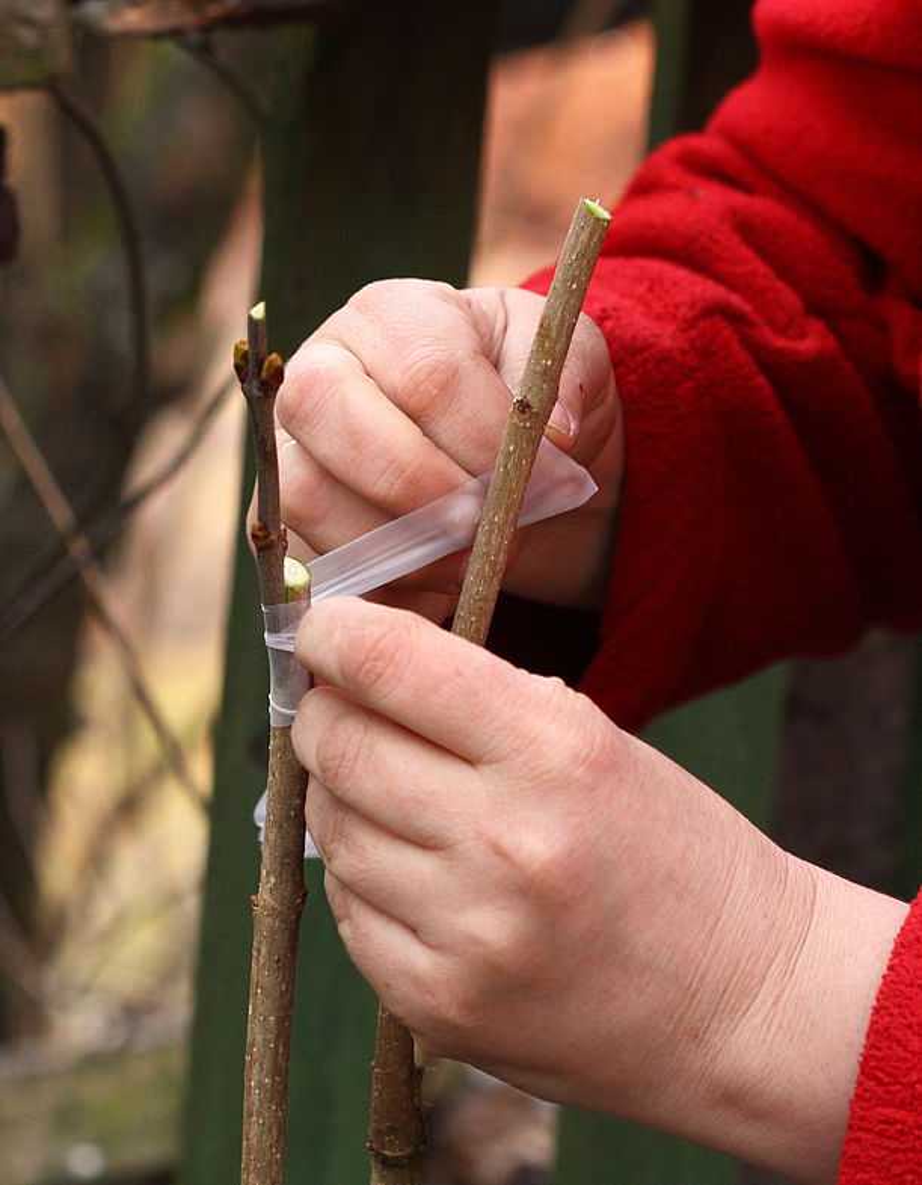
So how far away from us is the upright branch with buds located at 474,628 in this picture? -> 0.733 m
